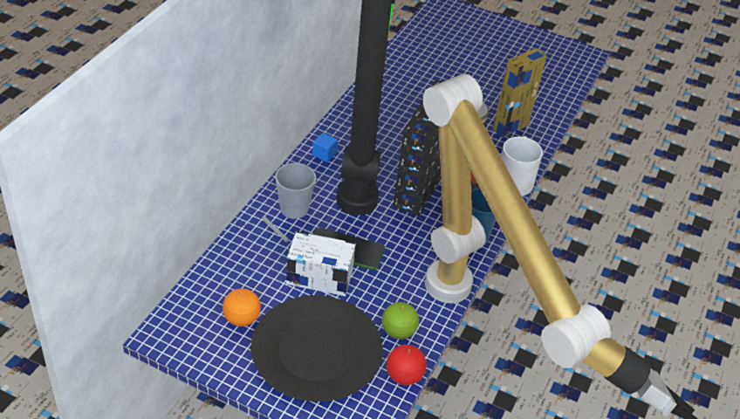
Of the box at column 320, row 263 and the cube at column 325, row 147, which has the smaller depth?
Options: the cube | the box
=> the box
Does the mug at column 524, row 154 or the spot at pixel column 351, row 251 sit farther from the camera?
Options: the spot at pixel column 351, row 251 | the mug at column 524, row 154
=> the mug at column 524, row 154
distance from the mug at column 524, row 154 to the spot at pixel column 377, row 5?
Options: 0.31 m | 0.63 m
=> 0.63 m
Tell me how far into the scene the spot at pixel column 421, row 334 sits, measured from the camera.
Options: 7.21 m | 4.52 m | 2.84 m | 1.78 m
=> 1.78 m
